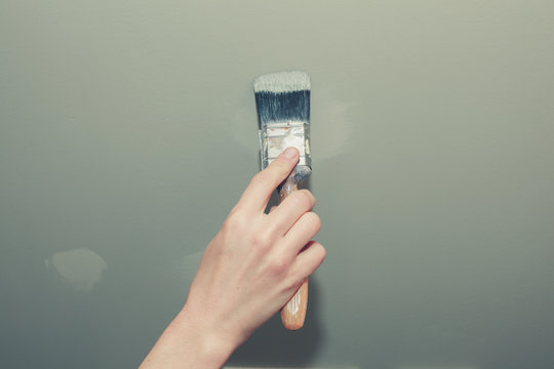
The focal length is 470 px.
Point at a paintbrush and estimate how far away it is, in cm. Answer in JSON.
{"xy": [282, 135], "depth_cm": 41.1}
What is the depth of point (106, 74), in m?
0.455
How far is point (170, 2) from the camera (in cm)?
42.7
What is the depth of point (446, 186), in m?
0.467
